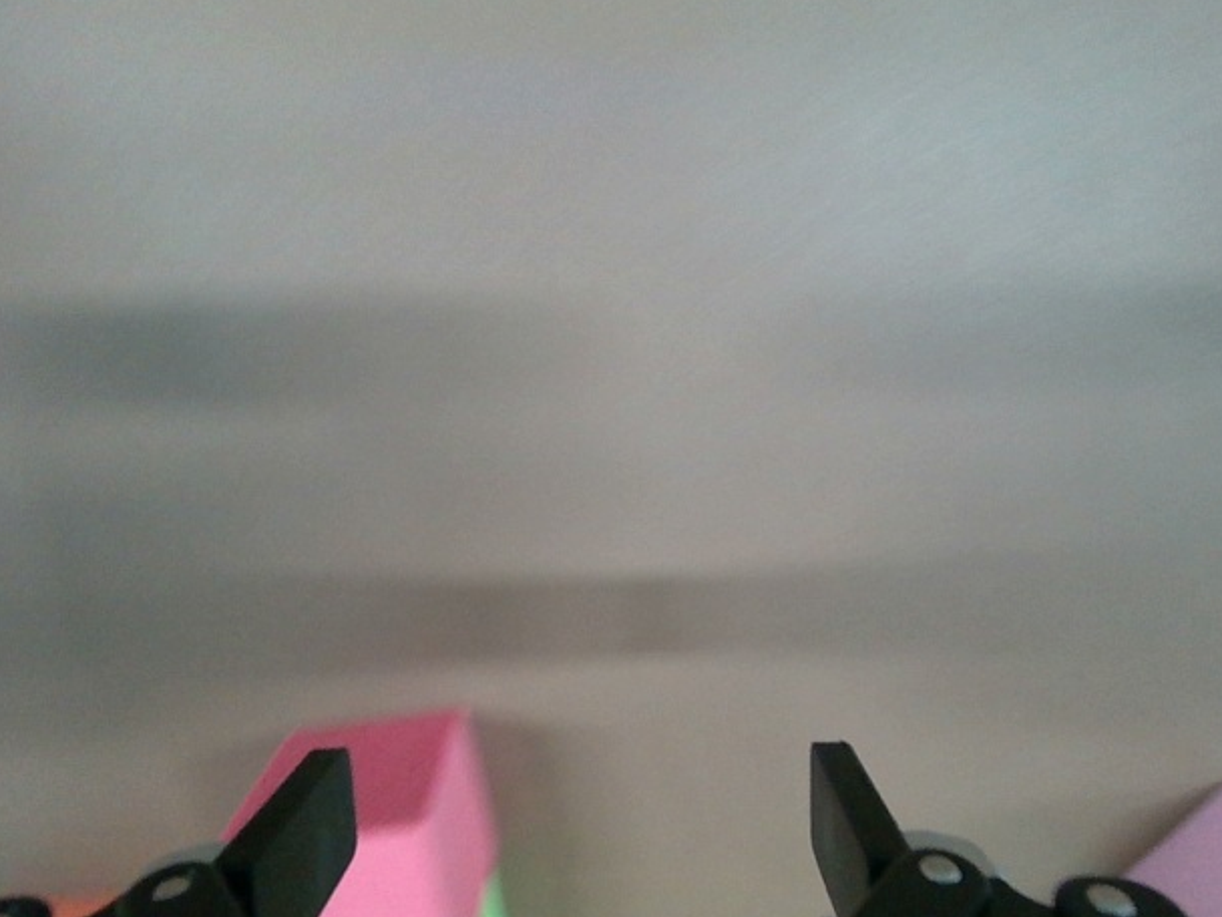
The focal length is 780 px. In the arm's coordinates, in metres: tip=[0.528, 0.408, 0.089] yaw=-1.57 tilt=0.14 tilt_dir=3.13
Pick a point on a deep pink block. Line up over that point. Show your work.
Deep pink block: at (411, 891)
Spot straight below the gripper: (599, 584)
Error right in the picture ≈ -0.050 m
Error up in the picture ≈ -0.063 m
Picture right, in the arm's axes = (cos(yaw), sin(yaw)) = (cos(-1.57), sin(-1.57)) = (0.001, -1.000)
Picture up, in the arm's axes = (-sin(yaw), cos(yaw)) = (1.000, 0.001)
Move = error right × picture right + error up × picture up = -0.050 × (0.001, -1.000) + (-0.063) × (1.000, 0.001) = (-0.063, 0.050) m
Goal = tip + move = (0.528, 0.408) + (-0.063, 0.050) = (0.465, 0.458) m
Distance to move = √((-0.063)² + 0.050²) = 0.080 m
Lined up before moving (within 0.02 m)? 0.080 ≥ 0.02, so no
